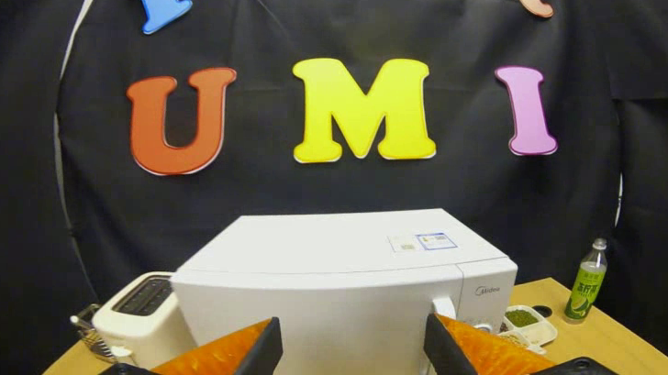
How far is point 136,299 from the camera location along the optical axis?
13.85 inches

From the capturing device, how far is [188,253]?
66.4cm

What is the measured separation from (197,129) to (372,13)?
0.562m

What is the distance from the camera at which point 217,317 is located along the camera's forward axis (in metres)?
0.291

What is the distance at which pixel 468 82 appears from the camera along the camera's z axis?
680mm

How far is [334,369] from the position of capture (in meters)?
0.309

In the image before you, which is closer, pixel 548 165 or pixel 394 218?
pixel 394 218

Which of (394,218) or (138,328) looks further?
(394,218)

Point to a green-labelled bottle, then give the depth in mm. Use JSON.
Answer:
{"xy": [585, 292], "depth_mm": 366}

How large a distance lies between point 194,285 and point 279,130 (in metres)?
0.472

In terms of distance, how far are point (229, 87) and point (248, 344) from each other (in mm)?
676

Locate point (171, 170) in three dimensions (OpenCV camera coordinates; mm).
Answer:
(-402, -51, 643)

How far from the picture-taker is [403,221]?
1.557ft

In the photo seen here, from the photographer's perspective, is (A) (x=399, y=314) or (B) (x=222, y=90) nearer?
(A) (x=399, y=314)

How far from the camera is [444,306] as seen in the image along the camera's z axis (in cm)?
27.2

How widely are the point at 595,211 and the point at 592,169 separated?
162mm

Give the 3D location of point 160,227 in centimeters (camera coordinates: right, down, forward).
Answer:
(-44.6, 11.2, 65.0)

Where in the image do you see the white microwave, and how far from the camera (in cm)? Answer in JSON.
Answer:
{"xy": [333, 311], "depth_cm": 28.6}

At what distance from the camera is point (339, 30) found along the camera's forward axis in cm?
65.0

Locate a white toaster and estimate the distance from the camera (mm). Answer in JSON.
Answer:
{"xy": [140, 315], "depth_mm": 311}
